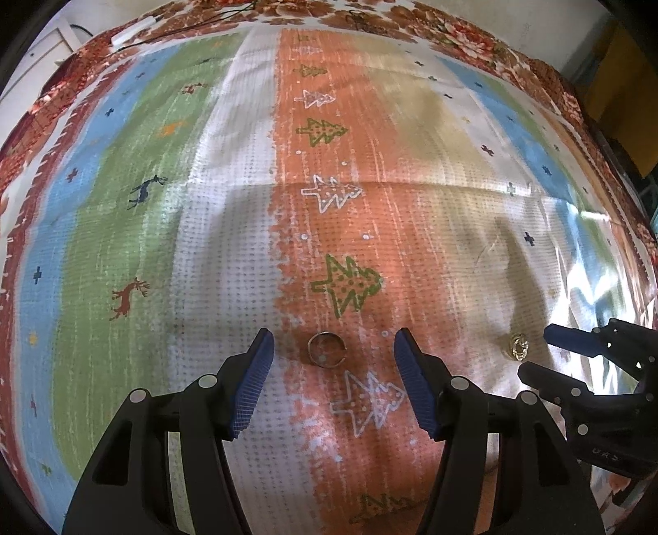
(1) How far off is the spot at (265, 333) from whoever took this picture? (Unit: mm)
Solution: 112 millimetres
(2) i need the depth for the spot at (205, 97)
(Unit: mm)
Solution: 194 millimetres
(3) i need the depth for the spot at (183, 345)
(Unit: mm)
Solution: 116 millimetres
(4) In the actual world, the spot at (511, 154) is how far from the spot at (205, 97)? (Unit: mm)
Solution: 369 millimetres
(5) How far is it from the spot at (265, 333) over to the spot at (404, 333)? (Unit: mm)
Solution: 63 millimetres
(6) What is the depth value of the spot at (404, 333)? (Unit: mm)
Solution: 109 millimetres
